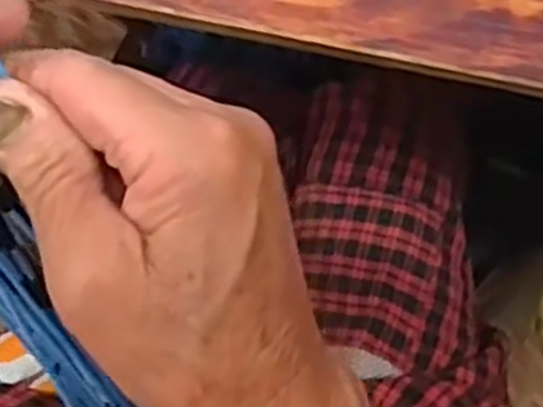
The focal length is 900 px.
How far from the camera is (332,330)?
21.10 inches

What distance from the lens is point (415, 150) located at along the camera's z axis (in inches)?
22.94

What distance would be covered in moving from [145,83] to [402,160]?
13.85 inches

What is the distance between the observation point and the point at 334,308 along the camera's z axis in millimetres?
546

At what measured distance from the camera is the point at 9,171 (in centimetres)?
24.3

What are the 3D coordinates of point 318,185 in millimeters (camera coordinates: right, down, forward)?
(31, -12, 581)

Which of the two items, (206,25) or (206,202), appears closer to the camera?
(206,202)

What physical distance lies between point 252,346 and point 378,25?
0.166 m

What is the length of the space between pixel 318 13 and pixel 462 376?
0.255 meters

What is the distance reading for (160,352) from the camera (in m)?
0.229

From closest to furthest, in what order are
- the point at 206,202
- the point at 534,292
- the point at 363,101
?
the point at 206,202 → the point at 363,101 → the point at 534,292

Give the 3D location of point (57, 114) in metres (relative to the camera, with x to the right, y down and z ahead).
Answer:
(-0.056, -0.024, 0.240)

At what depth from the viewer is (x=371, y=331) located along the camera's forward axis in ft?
1.708

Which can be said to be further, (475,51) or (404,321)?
(404,321)

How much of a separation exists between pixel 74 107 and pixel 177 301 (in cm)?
5.8

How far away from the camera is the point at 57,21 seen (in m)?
0.754

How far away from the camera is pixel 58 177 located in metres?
0.236

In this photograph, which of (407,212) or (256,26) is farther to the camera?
(407,212)

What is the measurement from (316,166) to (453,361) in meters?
0.157

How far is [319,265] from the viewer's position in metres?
0.558

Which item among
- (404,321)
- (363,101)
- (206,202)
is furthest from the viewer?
(363,101)

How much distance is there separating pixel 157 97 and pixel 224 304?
0.057 metres

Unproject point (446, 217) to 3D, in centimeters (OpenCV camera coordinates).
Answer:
(11.2, 0.9, 56.8)
